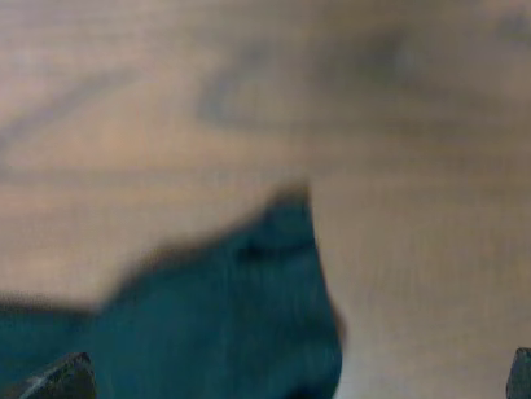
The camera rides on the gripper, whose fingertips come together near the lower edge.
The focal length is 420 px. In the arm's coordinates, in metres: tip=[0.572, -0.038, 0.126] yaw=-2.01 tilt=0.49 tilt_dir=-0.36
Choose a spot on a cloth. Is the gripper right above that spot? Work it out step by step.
Cloth: pixel (211, 342)
Going straight down, the gripper lands at: (309, 311)
Gap right in the image ≈ -0.054 m
Gap up in the image ≈ -0.017 m
Image right, in the arm's axes = (cos(yaw), sin(yaw)) = (cos(-2.01), sin(-2.01)) = (-0.425, -0.905)
Image up, in the arm's axes = (-sin(yaw), cos(yaw)) = (0.905, -0.425)
Move = gap right × image right + gap up × image up = -0.054 × (-0.425, -0.905) + (-0.017) × (0.905, -0.425) = (0.008, 0.056) m
New position = tip + move = (0.572, -0.038) + (0.008, 0.056) = (0.580, 0.018) m
Length of the move = √(0.008² + 0.056²) = 0.057 m
Lined up (within 0.02 m)? 0.057 ≥ 0.02, so no
